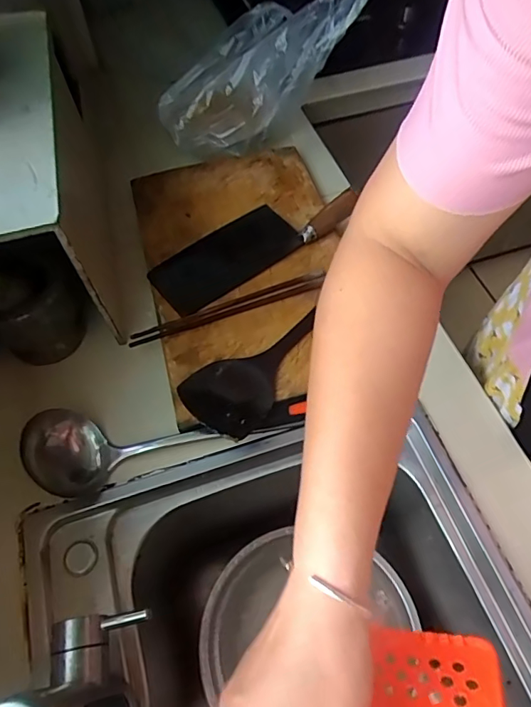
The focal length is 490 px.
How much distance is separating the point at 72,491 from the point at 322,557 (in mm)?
308

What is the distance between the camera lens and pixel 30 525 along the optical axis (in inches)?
18.85

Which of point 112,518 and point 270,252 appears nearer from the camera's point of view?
point 112,518

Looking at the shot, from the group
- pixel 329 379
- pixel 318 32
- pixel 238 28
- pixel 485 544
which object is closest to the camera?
pixel 329 379

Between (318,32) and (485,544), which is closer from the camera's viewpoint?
(485,544)

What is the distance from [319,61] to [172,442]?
0.538 metres

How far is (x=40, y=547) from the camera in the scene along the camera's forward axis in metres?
0.464

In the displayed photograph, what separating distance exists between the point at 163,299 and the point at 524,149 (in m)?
0.442

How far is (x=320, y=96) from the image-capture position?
843mm

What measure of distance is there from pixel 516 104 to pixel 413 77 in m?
0.800

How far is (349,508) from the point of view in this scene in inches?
10.22

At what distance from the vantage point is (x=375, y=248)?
0.962 ft

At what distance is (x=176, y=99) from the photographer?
77.8cm

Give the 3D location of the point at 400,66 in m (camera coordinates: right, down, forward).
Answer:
(0.249, -0.529, 0.899)

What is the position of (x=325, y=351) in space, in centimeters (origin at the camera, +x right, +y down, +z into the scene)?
(3.6, -0.1, 29.4)

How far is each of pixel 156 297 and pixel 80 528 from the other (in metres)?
0.276

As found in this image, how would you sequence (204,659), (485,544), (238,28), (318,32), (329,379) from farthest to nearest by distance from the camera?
(238,28)
(318,32)
(204,659)
(485,544)
(329,379)

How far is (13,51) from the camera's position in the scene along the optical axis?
0.595 meters

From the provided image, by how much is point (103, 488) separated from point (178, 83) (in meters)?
0.625

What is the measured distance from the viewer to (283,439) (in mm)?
520

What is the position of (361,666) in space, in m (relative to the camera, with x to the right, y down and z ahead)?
(0.047, 0.152, 0.237)

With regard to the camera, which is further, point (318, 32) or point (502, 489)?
point (318, 32)

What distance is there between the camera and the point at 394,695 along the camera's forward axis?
30.0 cm
